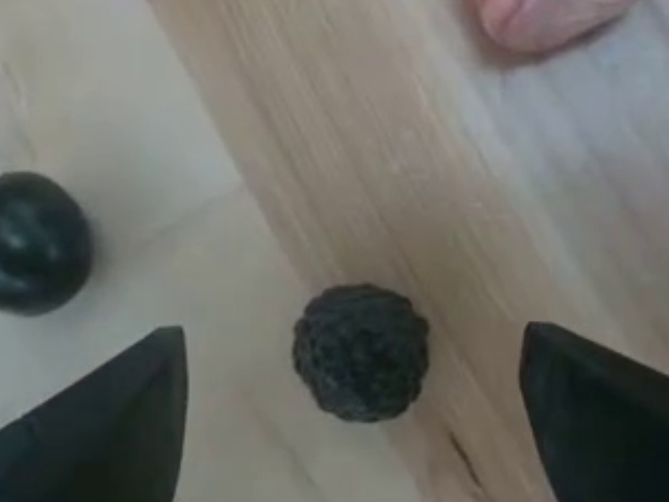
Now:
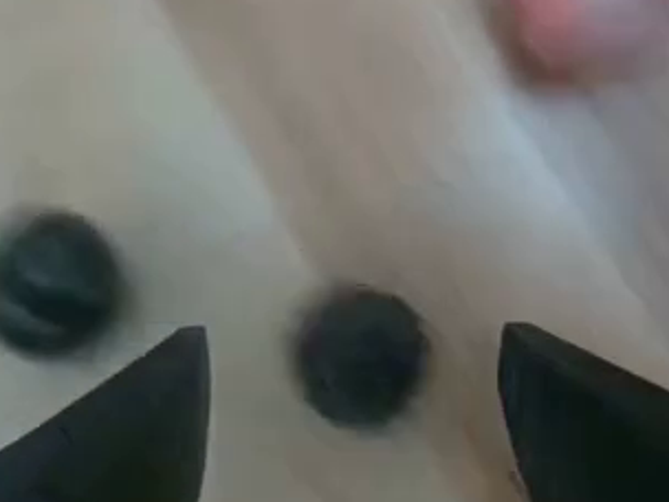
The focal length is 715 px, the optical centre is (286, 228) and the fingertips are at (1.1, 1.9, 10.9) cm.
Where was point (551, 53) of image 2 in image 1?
[500, 31]
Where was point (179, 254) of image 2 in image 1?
[152, 224]
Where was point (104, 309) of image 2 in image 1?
[80, 273]
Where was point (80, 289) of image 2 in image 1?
[51, 253]
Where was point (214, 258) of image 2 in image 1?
[185, 229]
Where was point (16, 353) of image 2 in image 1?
out of view
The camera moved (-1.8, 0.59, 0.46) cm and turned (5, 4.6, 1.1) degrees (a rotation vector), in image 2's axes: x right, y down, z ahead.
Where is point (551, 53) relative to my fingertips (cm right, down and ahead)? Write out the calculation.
In image 1: (500, 31)
Lens distortion: small
Corrected for the turn = (500, 31) rotated by (-5, -4.6, -1.1) degrees = (432, 97)
Disparity in x = 432 − 551 = -119 px
Pixels from centre = 432 − 286 = 146 px
Depth = (focal length × move right − pixels from centre × move ahead) / disparity = (715 × (-1.8) − 146 × 0.46) / (-119) = (-1287 − 67.16) / (-119) = -1354.16 / (-119) = 11.4 cm
Right of the camera = (x − centre x) × depth / focal length = (551 − 286) × 11.4 / 715 = 4.2 cm
Down from the camera = (y − centre y) × depth / focal length = (53 − 228) × 11.4 / 715 = -2.8 cm
Offset = (right, down, depth) − fingertips = (4.2, -2.8, 11.4) − (1.1, 1.9, 10.9) = (3.1, -4.7, 0.5) cm
Between the fingers? no
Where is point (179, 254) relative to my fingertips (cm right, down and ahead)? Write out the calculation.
In image 1: (152, 224)
Lens distortion: small
Corrected for the turn = (152, 224) rotated by (-5, -4.6, -1.1) degrees = (91, 290)
Disparity in x = 91 − 179 = -88 px
Pixels from centre = 91 − 286 = -195 px
Depth = (focal length × move right − pixels from centre × move ahead) / disparity = (715 × (-1.8) − (-195) × 0.46) / (-88) = (-1287 − (-89.7)) / (-88) = -1197.3 / (-88) = 13.6 cm
Right of the camera = (x − centre x) × depth / focal length = (179 − 286) × 13.6 / 715 = -2.0 cm
Down from the camera = (y − centre y) × depth / focal length = (254 − 228) × 13.6 / 715 = 0.5 cm
Offset = (right, down, depth) − fingertips = (-2.0, 0.5, 13.6) − (1.1, 1.9, 10.9) = (-3.1, -1.4, 2.7) cm
Between the fingers? no
